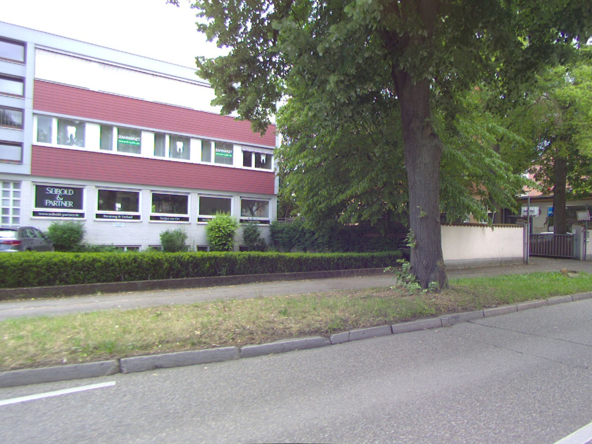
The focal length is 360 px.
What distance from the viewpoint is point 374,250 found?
12.7 meters

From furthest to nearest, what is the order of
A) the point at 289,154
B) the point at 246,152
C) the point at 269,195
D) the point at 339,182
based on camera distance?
the point at 246,152 → the point at 269,195 → the point at 289,154 → the point at 339,182

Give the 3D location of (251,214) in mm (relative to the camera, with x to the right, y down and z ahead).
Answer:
(-2765, -469, 22379)

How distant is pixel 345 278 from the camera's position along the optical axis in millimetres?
9819

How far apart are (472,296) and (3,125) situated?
66.9 feet

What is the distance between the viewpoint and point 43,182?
17828 millimetres

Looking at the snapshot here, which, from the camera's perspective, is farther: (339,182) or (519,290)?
(339,182)

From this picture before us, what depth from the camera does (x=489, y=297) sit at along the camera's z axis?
24.6ft

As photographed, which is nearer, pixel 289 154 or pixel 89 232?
pixel 289 154

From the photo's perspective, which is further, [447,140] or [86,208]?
[86,208]

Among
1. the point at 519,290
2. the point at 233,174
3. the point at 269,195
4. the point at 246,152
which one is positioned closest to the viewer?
the point at 519,290

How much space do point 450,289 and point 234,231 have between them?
16.7 m

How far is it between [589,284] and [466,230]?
5.41 meters

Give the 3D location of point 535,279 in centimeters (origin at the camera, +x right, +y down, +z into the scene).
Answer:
(598, 139, 912)

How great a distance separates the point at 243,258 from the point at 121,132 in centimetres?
1334

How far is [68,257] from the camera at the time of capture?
319 inches

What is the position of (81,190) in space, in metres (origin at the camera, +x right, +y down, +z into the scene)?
(-10.93, -1.53, 18.56)

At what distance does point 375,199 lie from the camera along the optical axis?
1266 centimetres

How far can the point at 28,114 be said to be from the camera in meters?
17.2

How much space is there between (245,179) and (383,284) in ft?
53.2

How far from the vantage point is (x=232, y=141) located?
22605 millimetres

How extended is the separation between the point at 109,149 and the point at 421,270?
17331 millimetres

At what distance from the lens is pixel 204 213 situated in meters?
21.9
